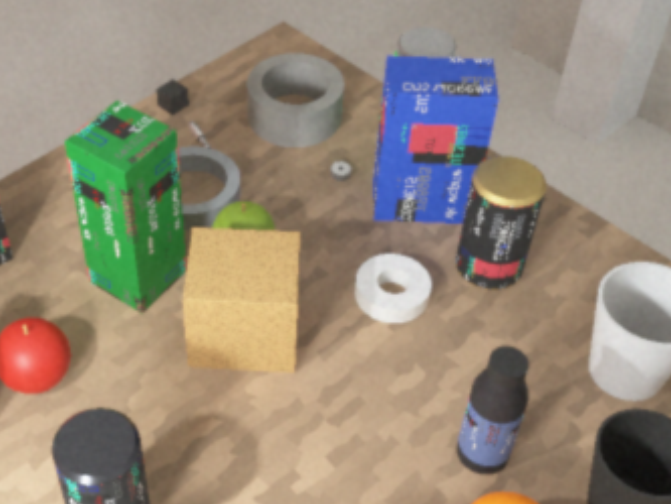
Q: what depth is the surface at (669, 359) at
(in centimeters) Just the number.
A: 90.8
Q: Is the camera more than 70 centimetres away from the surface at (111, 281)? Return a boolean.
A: True
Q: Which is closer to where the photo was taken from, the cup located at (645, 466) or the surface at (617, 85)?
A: cup located at (645, 466)
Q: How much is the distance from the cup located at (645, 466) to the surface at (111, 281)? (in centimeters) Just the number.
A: 49.7
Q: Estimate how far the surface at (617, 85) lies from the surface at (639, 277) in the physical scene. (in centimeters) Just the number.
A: 149.9
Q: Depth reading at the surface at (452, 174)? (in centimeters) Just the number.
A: 105.2
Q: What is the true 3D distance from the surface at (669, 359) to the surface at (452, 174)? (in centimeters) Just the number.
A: 27.2
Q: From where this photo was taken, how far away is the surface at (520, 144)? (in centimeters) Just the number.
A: 247.6
